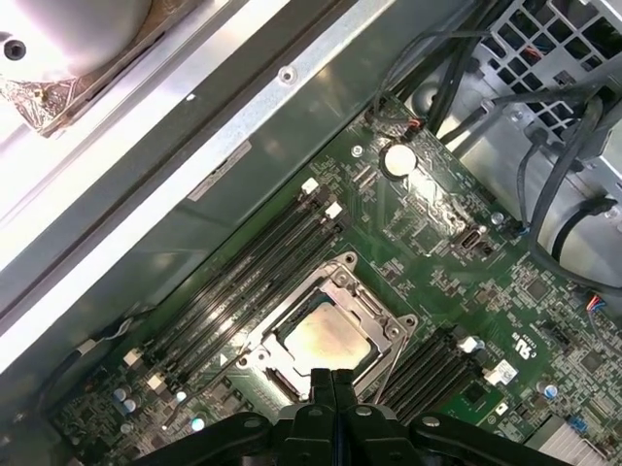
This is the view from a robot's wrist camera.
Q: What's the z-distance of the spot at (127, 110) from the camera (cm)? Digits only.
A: 27.2
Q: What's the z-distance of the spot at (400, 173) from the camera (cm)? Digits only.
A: 24.3
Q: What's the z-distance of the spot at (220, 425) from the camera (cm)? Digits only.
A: 9.9
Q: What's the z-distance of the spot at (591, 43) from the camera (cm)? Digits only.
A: 19.2
